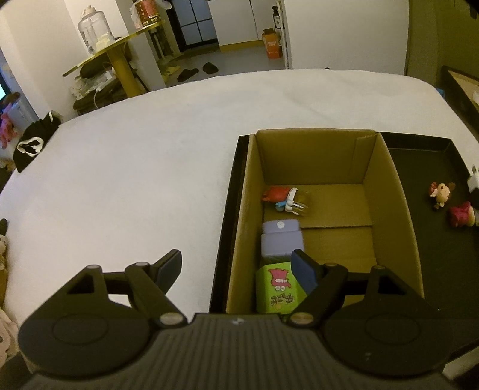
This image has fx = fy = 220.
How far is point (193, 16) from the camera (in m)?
2.143
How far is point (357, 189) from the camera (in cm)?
26.4
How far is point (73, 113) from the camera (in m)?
1.171
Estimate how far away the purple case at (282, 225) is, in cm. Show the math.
Physical size ≈ 3.8 cm
Opposite edges: (262, 227), (299, 224)
Size in the image = √((299 − 262)² + (227 − 224)²) = 37 px
Distance = focal length × physical size / size in the image = 220 × 3.8 / 37 = 22.6 cm
